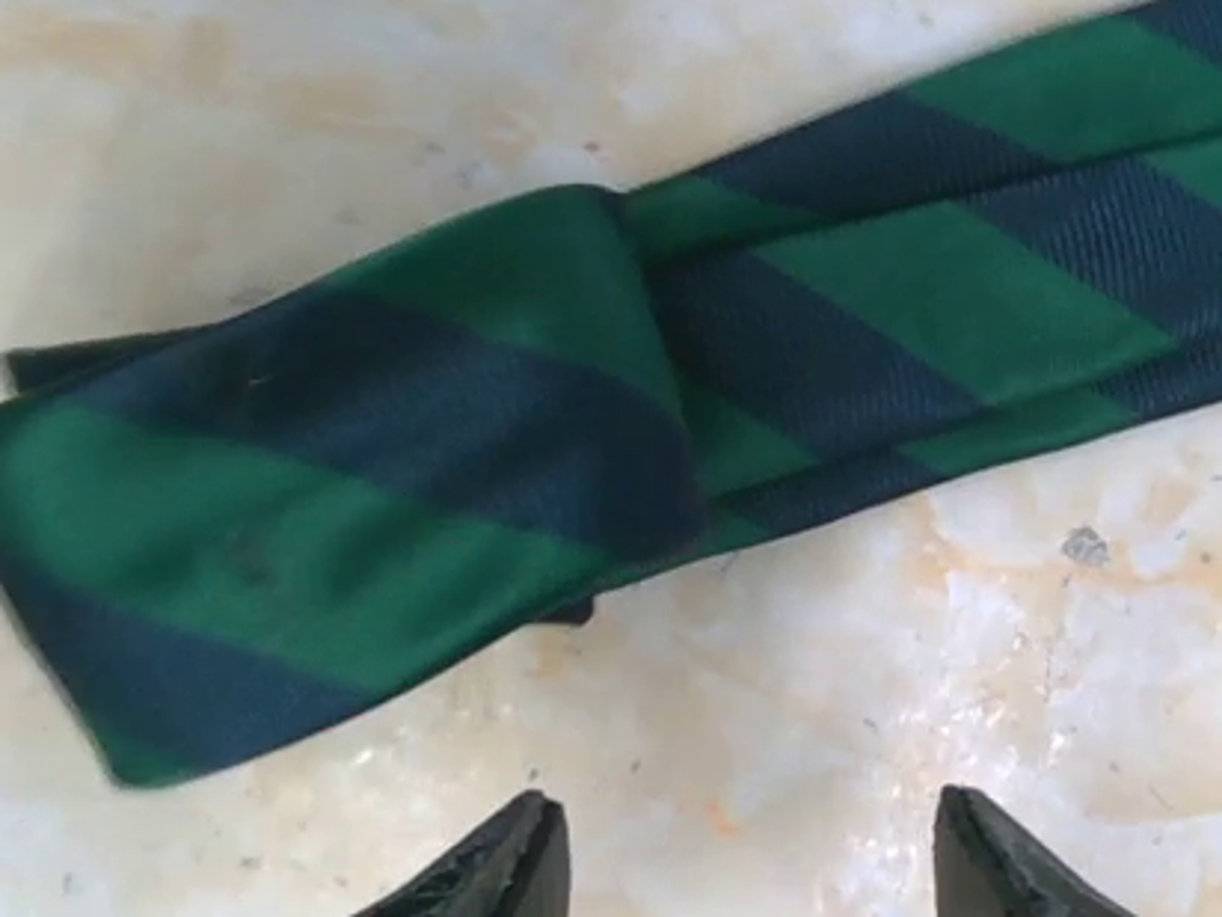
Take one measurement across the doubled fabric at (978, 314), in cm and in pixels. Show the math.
Physical size: about 5.8 cm
Endpoints: (908, 88), (1022, 456)
Apparent size = sqrt((1022 - 908)^2 + (456 - 88)^2) = 385 px
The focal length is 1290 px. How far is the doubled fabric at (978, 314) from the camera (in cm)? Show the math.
Depth = focal length * physical size / apparent size = 1290 * 5.8 / 385 = 19.4 cm
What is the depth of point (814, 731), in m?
0.212
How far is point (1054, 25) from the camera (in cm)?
20.0
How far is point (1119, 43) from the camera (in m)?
0.194
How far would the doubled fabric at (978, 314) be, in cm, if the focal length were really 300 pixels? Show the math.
Depth = focal length * physical size / apparent size = 300 * 5.8 / 385 = 4.5 cm
